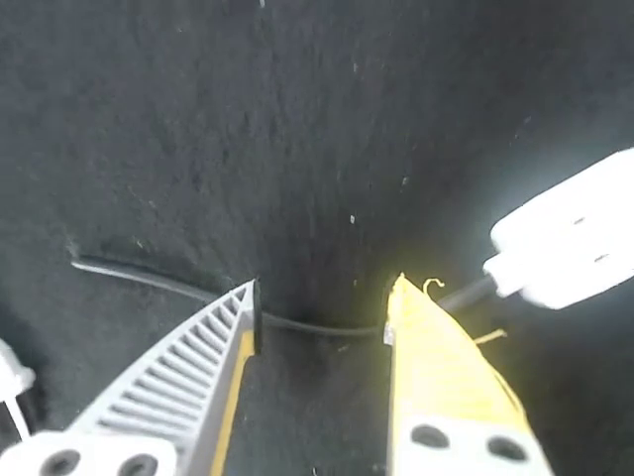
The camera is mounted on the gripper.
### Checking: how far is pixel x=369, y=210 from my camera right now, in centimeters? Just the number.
14.5

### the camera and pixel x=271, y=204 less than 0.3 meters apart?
yes

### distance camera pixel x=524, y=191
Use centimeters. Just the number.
14.6

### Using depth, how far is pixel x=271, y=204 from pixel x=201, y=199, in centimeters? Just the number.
2.2

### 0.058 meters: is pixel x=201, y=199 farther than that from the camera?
yes

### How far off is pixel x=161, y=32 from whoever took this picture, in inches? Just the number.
5.5

